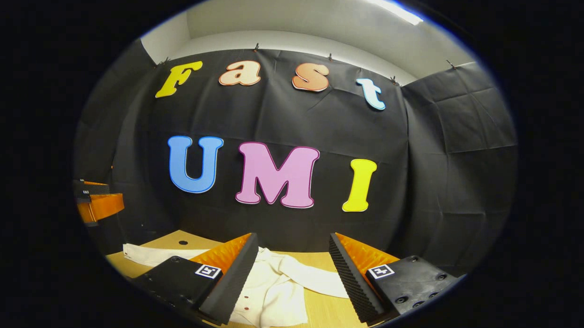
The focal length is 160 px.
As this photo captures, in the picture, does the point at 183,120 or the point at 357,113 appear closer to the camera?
the point at 183,120

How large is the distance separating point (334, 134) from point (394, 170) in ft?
1.431

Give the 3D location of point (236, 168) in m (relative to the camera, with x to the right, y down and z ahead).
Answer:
(-0.255, 0.021, 0.661)

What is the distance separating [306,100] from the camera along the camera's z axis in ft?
2.276

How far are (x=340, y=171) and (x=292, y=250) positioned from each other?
528 millimetres

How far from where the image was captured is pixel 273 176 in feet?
2.138

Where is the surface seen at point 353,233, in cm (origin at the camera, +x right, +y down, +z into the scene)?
(32.9, 42.2, 68.2)

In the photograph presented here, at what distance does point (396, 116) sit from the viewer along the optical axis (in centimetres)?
76.6

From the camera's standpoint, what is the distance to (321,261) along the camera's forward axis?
572 millimetres

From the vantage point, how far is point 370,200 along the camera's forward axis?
69.8 centimetres

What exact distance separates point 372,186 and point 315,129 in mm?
444

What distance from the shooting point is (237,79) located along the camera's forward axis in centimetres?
68.1

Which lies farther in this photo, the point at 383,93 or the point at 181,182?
the point at 383,93

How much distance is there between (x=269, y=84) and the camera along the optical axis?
671 mm

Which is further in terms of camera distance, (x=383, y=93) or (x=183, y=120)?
(x=383, y=93)

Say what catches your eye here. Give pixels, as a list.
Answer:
- table (330,316)
- shirt (273,292)

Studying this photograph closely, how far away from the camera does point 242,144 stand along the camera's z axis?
0.651m

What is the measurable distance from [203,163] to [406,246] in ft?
4.169
